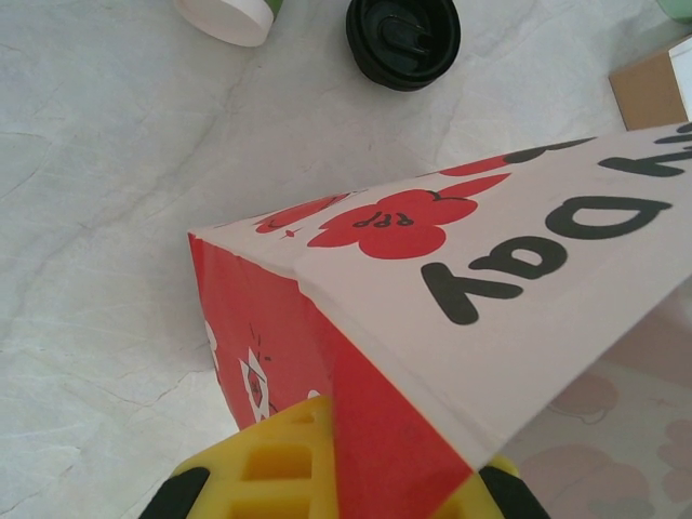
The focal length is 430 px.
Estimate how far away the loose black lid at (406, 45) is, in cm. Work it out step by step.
Physical size ≈ 8.9 cm
Edge pixels: (349, 45), (460, 45)
Size in the image = 460 - 349 = 111 px
Depth = focal length × physical size / size in the image = 430 × 8.9 / 111 = 34.5 cm
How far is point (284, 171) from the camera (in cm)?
32.3
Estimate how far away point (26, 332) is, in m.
0.268
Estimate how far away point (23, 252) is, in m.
0.268
